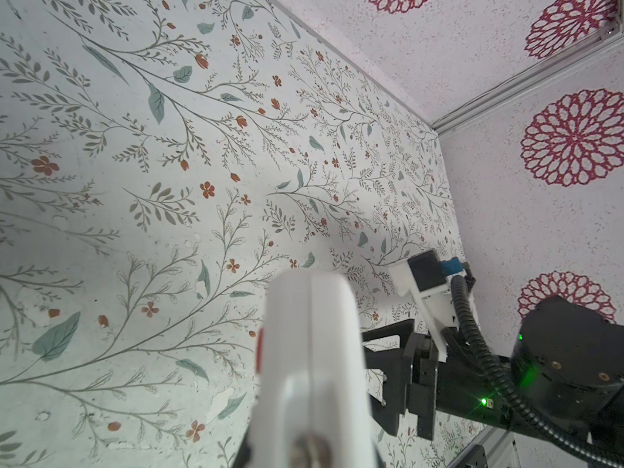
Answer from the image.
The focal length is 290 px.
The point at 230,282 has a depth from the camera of 300 millimetres.
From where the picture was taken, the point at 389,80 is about 725 millimetres away.
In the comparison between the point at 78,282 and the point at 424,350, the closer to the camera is the point at 78,282.
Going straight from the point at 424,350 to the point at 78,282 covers 285 millimetres.
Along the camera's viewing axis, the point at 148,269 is 251 millimetres out.
